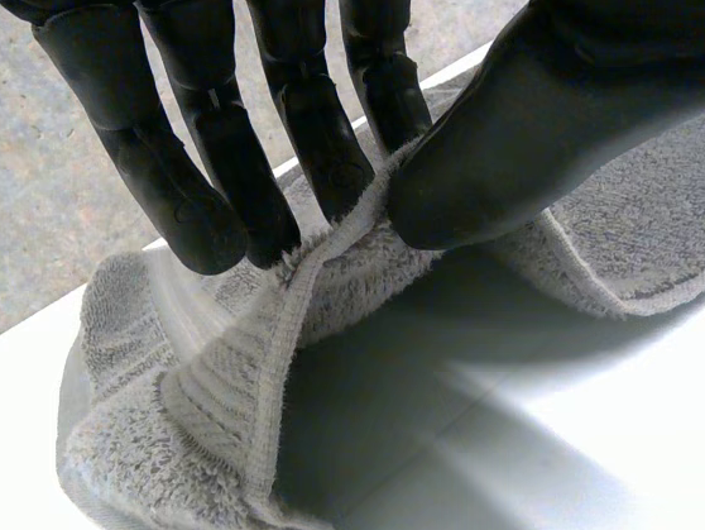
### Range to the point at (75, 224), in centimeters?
57.2 cm

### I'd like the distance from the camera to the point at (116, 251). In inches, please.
23.5 in

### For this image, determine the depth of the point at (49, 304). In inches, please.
22.7 in

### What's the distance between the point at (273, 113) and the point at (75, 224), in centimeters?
27.5 cm

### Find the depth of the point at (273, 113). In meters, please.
0.647 m

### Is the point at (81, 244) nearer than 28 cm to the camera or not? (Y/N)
N

